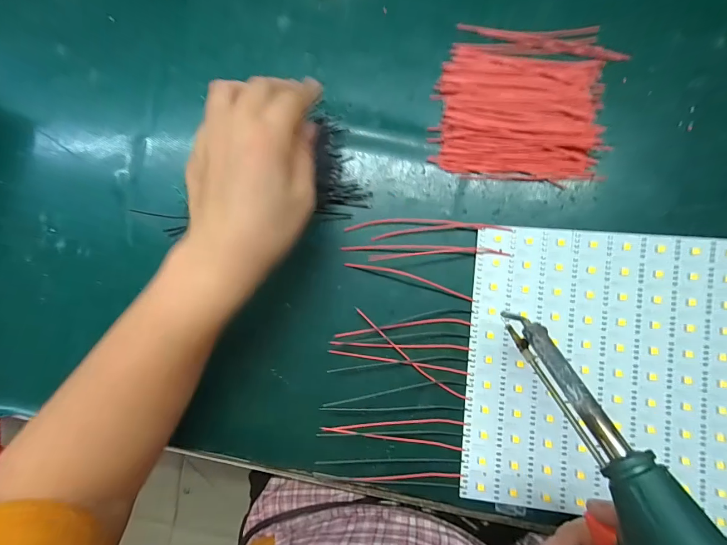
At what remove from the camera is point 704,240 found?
26.8 centimetres

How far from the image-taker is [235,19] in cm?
32.9

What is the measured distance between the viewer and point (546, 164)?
11.24 inches

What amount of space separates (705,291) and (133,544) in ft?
4.859

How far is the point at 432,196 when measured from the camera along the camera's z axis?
0.298 metres

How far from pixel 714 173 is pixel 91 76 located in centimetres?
54.6

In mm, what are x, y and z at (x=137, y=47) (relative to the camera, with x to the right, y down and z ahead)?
(-215, -214, 340)

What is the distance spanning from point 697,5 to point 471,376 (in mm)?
346

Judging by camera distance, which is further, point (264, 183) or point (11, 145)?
point (11, 145)

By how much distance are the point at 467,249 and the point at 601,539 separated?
0.199 metres

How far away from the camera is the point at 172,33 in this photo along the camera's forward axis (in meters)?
0.337

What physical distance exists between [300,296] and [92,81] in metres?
0.293

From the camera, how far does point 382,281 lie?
29.7cm

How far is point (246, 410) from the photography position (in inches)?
11.62

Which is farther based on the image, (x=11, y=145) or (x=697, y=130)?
(x=11, y=145)

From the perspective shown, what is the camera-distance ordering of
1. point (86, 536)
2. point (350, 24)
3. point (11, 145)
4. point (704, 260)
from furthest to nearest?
point (11, 145) > point (350, 24) > point (704, 260) > point (86, 536)

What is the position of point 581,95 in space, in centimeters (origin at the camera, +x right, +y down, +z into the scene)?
(17.3, -14.1, 28.3)

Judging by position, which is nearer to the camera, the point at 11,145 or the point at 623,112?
the point at 623,112

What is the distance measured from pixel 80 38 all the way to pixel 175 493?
126.5 centimetres

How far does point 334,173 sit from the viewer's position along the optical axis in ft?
0.981

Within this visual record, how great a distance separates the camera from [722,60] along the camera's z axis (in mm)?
277

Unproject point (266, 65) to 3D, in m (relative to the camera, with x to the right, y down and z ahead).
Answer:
(-0.087, -0.187, 0.322)

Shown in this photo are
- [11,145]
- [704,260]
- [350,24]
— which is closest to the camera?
[704,260]
